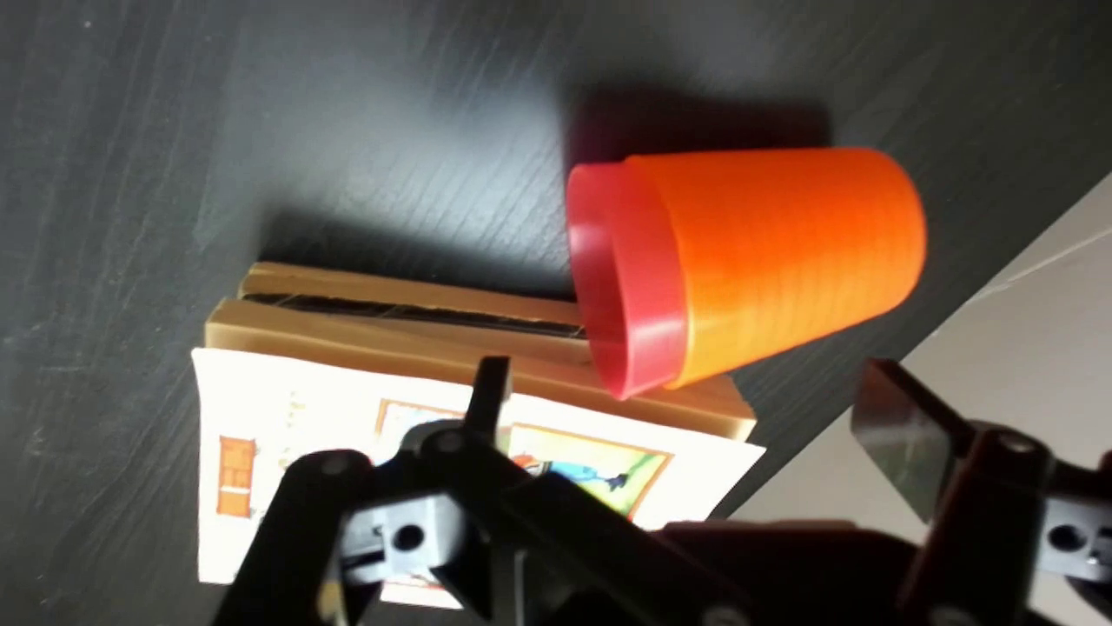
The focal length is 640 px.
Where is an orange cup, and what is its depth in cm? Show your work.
Location: (790, 251)
Edge pixels: (766, 150), (803, 342)
Size in pixels = sqrt((803 - 766)^2 + (342 - 150)^2) = 196 px
Actual size ≈ 6.2 cm
Distance from the camera = focal length * actual size / size in pixels = 640 * 6.2 / 196 = 20.2 cm
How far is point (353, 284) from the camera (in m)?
0.241
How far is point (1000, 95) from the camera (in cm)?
23.7
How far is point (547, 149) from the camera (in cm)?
23.0
